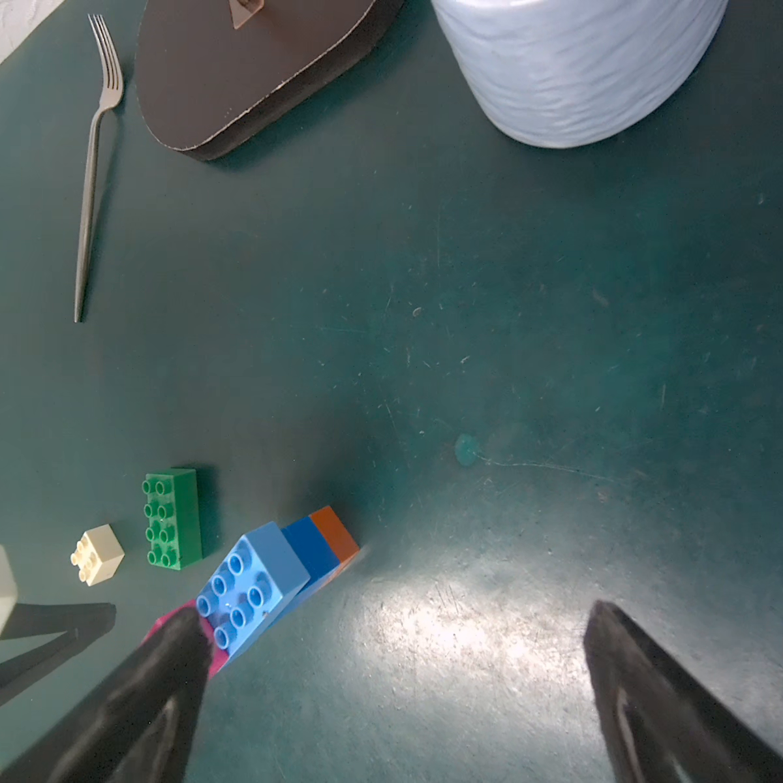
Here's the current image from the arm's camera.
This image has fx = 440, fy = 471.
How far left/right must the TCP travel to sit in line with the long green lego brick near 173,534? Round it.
left by 16 centimetres
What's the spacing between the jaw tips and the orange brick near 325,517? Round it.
17 centimetres
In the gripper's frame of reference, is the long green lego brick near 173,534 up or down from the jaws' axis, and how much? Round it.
down by 15 centimetres
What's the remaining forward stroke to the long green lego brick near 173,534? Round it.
18 centimetres
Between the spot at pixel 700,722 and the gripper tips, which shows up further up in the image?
the gripper tips
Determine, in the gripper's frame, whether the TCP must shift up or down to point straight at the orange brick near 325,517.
down
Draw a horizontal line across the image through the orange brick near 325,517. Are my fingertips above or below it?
below
